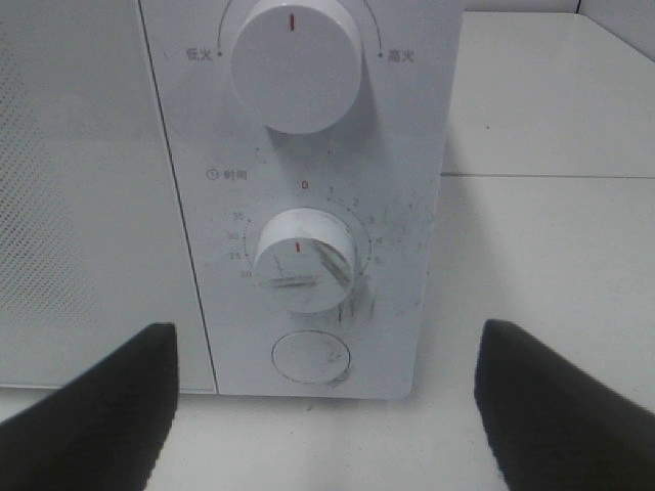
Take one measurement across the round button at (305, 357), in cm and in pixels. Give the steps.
Real size ~ 3.5 cm
Endpoints: (272, 357), (349, 357)
Size in pixels = 349 - 272 = 77 px
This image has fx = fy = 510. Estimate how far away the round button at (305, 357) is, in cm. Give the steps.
Depth = focal length * real size / size in pixels = 510 * 3.5 / 77 = 23.2 cm
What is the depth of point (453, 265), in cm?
35.9
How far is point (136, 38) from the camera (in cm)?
15.5
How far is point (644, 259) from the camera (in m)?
0.367
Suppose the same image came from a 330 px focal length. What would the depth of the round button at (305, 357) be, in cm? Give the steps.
Depth = focal length * real size / size in pixels = 330 * 3.5 / 77 = 15.0 cm
